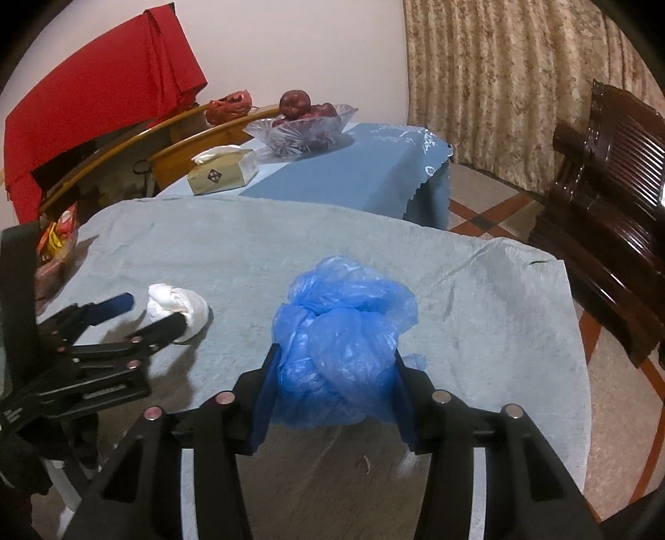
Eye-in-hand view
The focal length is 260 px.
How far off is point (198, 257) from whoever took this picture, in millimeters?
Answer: About 271 mm
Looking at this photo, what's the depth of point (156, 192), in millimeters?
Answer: About 1091 mm
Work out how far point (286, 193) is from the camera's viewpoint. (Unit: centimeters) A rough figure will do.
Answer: About 37 cm
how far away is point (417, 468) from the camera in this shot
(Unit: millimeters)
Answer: About 104 mm
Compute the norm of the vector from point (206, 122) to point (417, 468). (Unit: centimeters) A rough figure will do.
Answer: About 168 cm
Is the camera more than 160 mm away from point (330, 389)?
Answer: No
